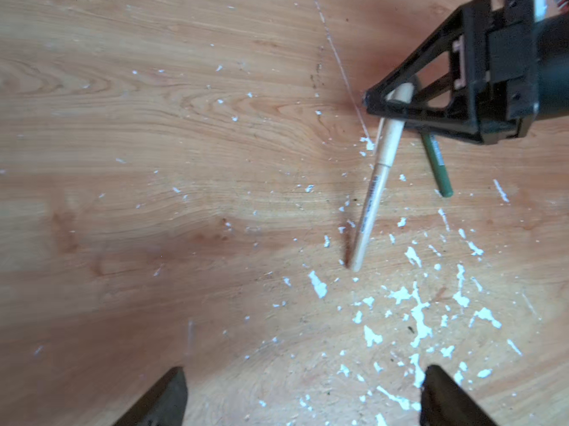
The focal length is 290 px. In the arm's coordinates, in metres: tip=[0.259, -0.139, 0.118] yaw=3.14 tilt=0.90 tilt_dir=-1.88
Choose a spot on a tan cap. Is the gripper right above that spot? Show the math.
Tan cap: at (390, 137)
Going straight down, the gripper lands at: (243, 362)
Offset right in the picture ≈ 0.091 m
Offset up in the picture ≈ 0.144 m
Picture right, in the arm's axes = (cos(yaw), sin(yaw)) = (cos(3.14), sin(3.14)) = (-1.000, 0.002)
Picture up, in the arm's axes = (-sin(yaw), cos(yaw)) = (-0.002, -1.000)
Move = offset right · picture right + offset up · picture up = 0.091 · (-1.000, 0.002) + 0.144 · (-0.002, -1.000) = (-0.091, -0.144) m
New position = tip + move = (0.259, -0.139) + (-0.091, -0.144) = (0.168, -0.283) m
Distance to move = √((-0.091)² + (-0.144)²) = 0.170 m
Lined up (within 0.02 m)? 0.170 ≥ 0.02, so no
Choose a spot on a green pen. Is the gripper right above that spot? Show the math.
Green pen: at (437, 165)
Going straight down, the gripper lands at: (243, 362)
Offset right in the picture ≈ 0.185 m
Offset up in the picture ≈ 0.166 m
Picture right, in the arm's axes = (cos(yaw), sin(yaw)) = (cos(3.14), sin(3.14)) = (-1.000, 0.002)
Picture up, in the arm's axes = (-sin(yaw), cos(yaw)) = (-0.002, -1.000)
Move = offset right · picture right + offset up · picture up = 0.185 · (-1.000, 0.002) + 0.166 · (-0.002, -1.000) = (-0.185, -0.166) m
New position = tip + move = (0.259, -0.139) + (-0.185, -0.166) = (0.074, -0.305) m
Distance to move = √((-0.185)² + (-0.166)²) = 0.249 m
Lined up (within 0.02 m)? 0.249 ≥ 0.02, so no
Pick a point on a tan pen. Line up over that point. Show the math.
Tan pen: at (369, 210)
Going straight down, the gripper lands at: (243, 362)
Offset right in the picture ≈ 0.087 m
Offset up in the picture ≈ 0.101 m
Picture right, in the arm's axes = (cos(yaw), sin(yaw)) = (cos(3.14), sin(3.14)) = (-1.000, 0.002)
Picture up, in the arm's axes = (-sin(yaw), cos(yaw)) = (-0.002, -1.000)
Move = offset right · picture right + offset up · picture up = 0.087 · (-1.000, 0.002) + 0.101 · (-0.002, -1.000) = (-0.087, -0.101) m
New position = tip + move = (0.259, -0.139) + (-0.087, -0.101) = (0.172, -0.240) m
Distance to move = √((-0.087)² + (-0.101)²) = 0.133 m
Lined up before the move (within 0.02 m)? 0.133 ≥ 0.02, so no
